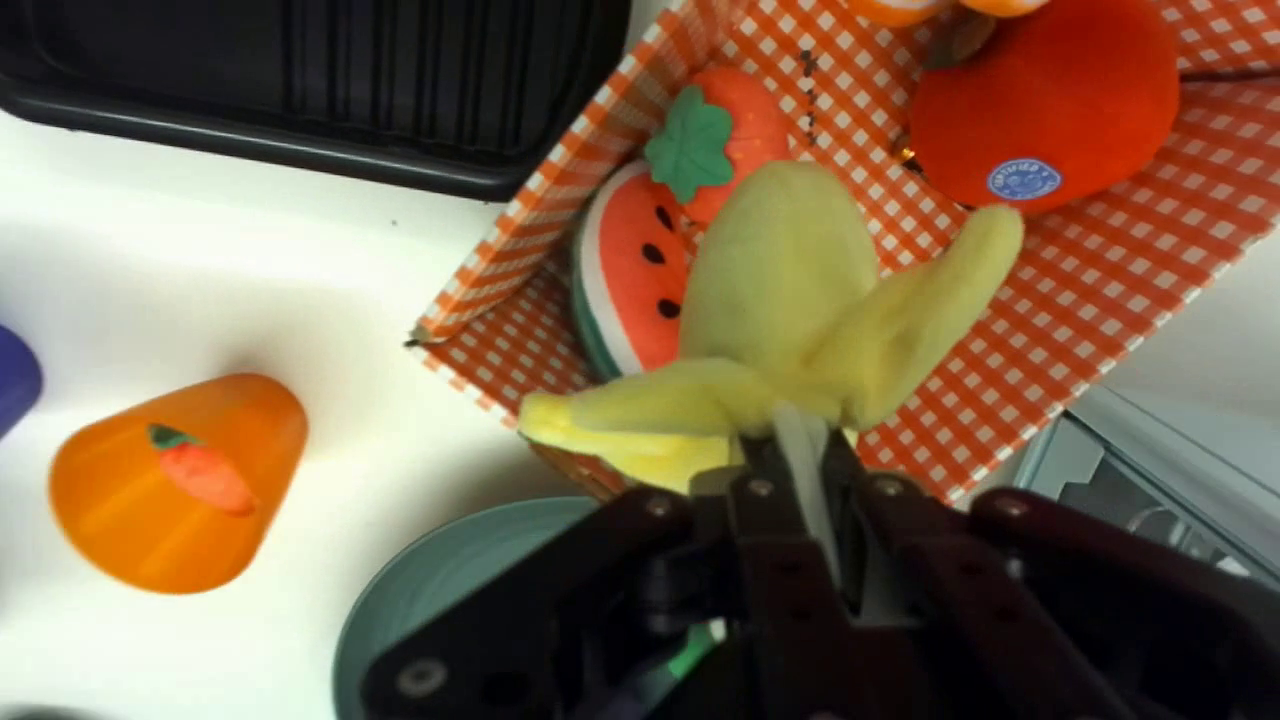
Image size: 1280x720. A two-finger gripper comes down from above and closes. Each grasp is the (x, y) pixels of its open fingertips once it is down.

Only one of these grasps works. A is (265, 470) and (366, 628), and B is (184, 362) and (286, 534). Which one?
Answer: B

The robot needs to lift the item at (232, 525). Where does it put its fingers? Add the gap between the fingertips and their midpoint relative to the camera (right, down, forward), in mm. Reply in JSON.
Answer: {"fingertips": [[145, 374], [306, 509]], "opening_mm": 90, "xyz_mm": [-187, 38, 332]}

